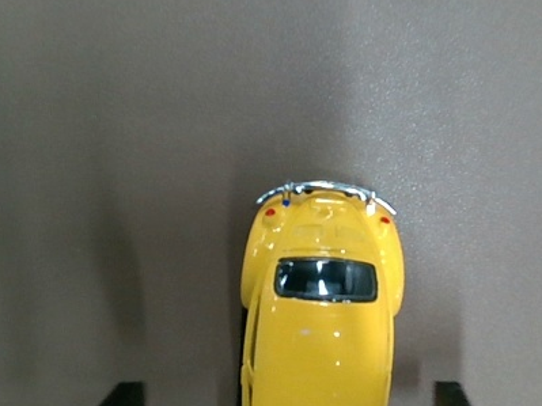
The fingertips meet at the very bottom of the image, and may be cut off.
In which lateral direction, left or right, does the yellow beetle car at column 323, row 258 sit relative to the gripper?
right
